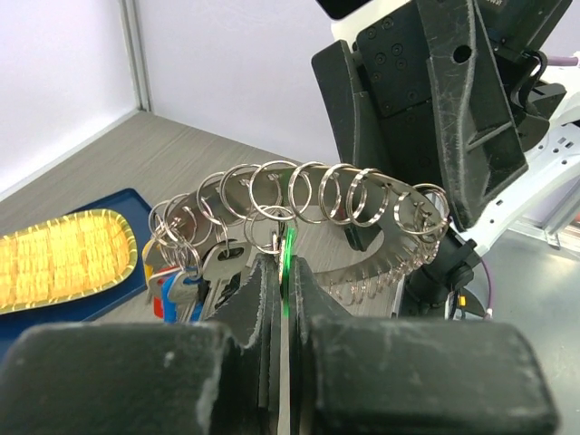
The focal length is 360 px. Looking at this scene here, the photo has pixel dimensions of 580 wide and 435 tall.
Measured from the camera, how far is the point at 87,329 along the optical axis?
0.112 ft

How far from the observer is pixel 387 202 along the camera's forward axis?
0.137 metres

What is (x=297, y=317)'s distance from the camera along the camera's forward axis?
82 millimetres

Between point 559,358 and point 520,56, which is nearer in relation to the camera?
point 520,56

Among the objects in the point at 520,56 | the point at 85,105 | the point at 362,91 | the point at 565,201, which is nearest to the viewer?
the point at 362,91

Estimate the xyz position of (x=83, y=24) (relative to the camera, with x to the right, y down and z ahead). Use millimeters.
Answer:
(-416, -391, 706)

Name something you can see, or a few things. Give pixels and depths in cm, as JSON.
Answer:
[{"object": "green key", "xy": [288, 258], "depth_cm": 13.4}]

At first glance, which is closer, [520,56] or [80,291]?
[520,56]

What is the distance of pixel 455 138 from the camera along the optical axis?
0.138 meters

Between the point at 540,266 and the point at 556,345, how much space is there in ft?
0.573

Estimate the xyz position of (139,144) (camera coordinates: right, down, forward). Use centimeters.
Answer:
(-34.2, -16.9, 79.9)

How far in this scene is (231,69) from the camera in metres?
0.797

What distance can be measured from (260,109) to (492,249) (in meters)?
0.584

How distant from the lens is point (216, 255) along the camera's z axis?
15.4cm

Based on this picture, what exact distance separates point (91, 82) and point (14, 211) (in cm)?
32.7

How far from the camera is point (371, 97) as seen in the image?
0.195 m

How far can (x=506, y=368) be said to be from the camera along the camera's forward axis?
32 millimetres
